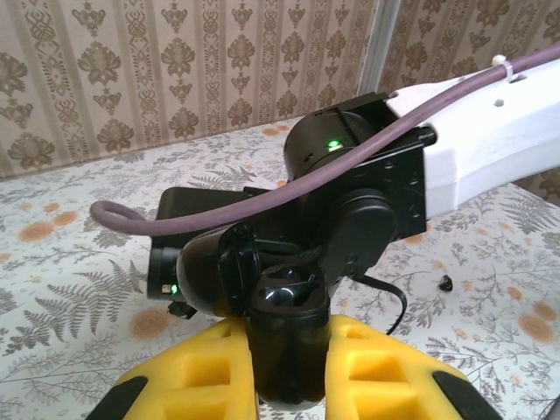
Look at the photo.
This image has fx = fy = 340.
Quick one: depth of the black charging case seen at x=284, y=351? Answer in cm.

7.2 centimeters

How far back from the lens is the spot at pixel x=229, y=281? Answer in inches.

2.9 inches

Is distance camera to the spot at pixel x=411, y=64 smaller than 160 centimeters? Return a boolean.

true

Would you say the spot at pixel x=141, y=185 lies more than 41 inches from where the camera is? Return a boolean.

false

